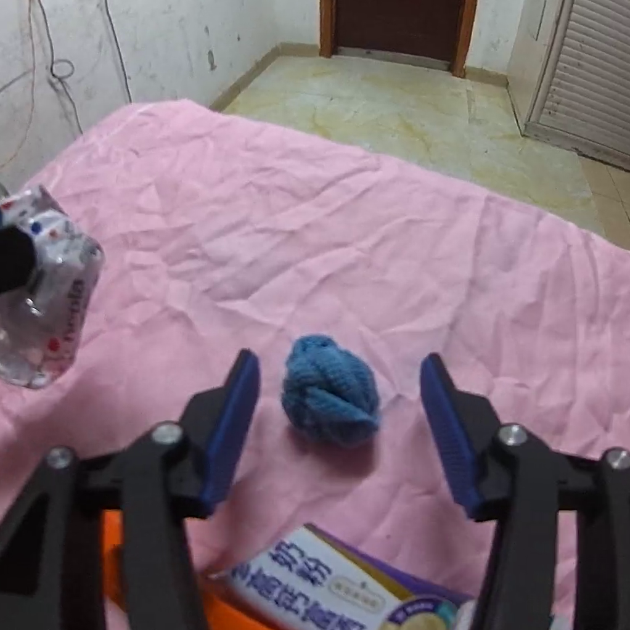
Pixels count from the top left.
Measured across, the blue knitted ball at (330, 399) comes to 1.2 inches.
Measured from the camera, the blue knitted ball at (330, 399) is 4.3 inches away.
